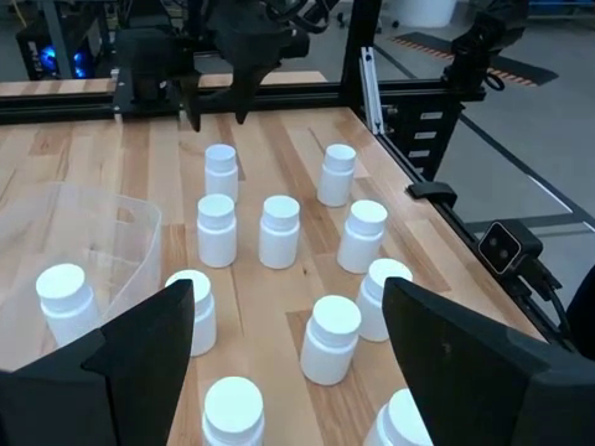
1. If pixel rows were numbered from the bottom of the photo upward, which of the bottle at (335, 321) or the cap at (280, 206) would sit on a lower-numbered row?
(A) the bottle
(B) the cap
(A) the bottle
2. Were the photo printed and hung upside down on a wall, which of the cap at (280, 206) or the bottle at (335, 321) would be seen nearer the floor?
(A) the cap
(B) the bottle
(A) the cap
